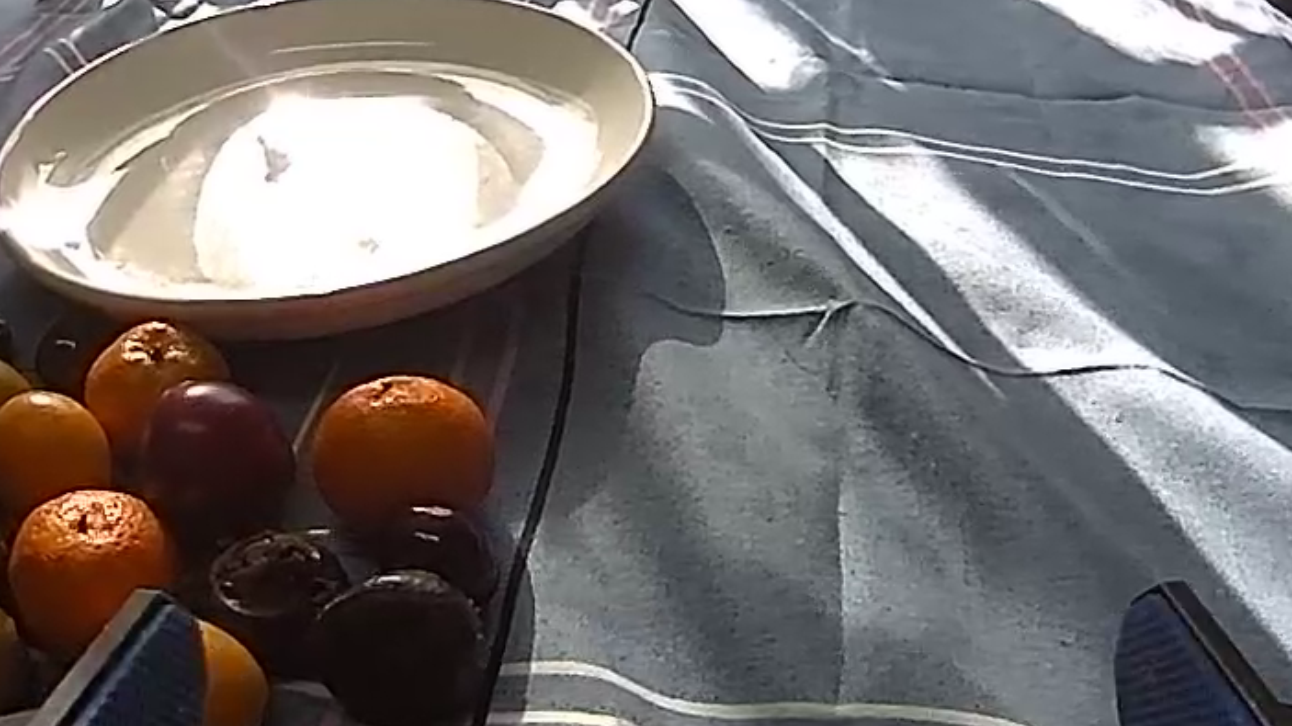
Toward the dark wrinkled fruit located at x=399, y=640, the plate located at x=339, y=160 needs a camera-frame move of 2.9 inches to the right, 4.9 inches down and 8.2 inches back.
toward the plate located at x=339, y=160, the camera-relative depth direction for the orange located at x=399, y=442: farther
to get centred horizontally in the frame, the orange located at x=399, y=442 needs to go right.
